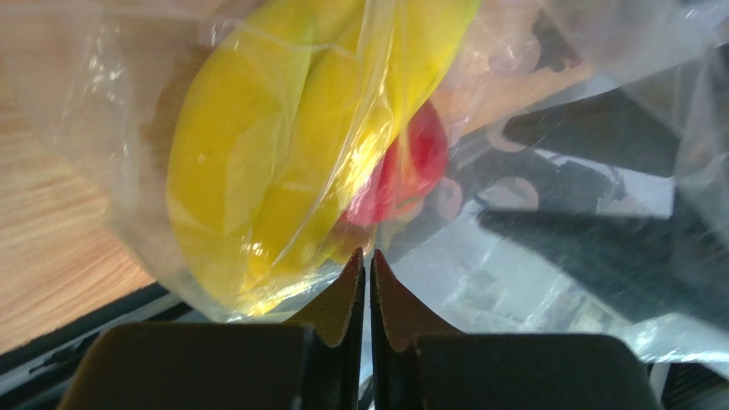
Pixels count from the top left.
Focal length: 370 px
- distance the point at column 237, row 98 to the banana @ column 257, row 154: 0.8 inches
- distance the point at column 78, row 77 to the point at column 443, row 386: 5.6 inches
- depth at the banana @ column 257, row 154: 5.4 inches
